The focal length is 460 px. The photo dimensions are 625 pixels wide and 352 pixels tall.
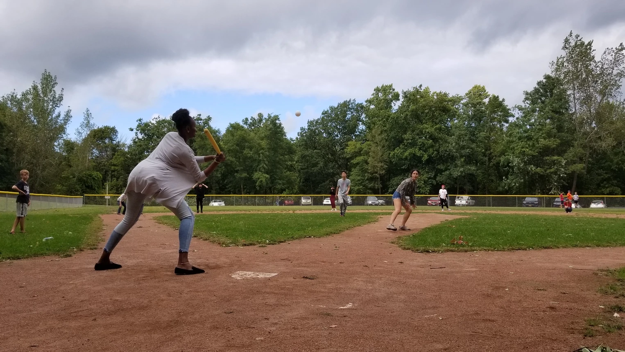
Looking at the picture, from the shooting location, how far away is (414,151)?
62031 millimetres

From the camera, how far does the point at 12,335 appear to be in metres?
3.33

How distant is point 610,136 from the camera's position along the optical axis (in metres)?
52.5

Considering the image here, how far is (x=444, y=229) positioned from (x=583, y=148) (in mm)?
52321

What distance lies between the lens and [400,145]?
64375mm

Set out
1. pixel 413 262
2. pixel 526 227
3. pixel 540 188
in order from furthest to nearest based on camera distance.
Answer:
pixel 540 188 → pixel 526 227 → pixel 413 262

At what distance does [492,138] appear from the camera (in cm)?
6344

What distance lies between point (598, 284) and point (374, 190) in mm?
64202

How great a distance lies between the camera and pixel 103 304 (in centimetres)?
415

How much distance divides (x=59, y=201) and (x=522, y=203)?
4467 centimetres

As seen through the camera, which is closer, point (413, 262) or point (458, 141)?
point (413, 262)

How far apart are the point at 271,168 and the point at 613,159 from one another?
4926 cm

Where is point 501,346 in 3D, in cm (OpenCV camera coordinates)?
(127, 114, 308)

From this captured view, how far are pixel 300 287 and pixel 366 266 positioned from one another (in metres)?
1.84

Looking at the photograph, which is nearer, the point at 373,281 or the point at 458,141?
the point at 373,281

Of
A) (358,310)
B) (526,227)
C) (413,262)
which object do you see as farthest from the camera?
(526,227)

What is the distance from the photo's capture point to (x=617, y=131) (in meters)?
53.0

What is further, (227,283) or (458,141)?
(458,141)

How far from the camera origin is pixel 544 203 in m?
47.8

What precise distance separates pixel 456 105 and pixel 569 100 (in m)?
15.2

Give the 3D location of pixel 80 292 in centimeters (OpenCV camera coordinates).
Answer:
(-236, 119, 467)

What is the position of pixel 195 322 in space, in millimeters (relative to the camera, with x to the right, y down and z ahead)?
(-905, 1140, 3564)

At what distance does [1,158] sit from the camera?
52.9 metres
